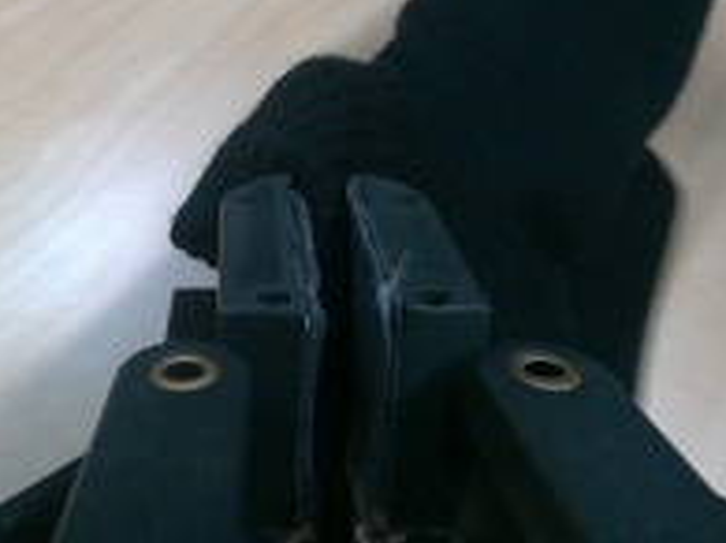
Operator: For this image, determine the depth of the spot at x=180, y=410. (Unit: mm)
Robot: 68 mm.
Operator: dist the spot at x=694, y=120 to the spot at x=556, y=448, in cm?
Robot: 35.0 cm.
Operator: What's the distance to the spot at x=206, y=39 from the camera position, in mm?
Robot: 325 mm.
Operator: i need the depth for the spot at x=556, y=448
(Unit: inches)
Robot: 2.7 in.
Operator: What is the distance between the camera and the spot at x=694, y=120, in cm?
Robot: 38.1 cm.
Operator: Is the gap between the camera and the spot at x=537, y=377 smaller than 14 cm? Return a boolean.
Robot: True
